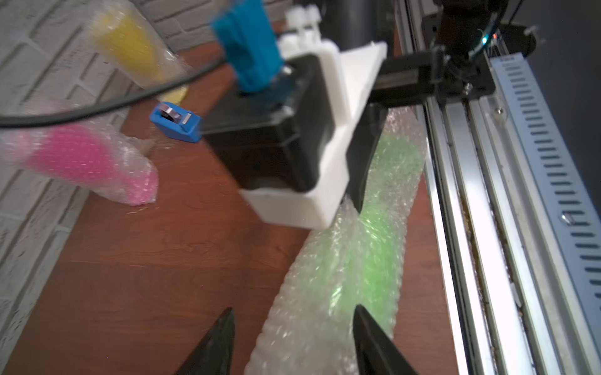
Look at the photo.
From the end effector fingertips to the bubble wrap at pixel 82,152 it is 42 centimeters.
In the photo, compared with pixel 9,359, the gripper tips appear higher.
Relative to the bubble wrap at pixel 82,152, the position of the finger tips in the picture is lower.
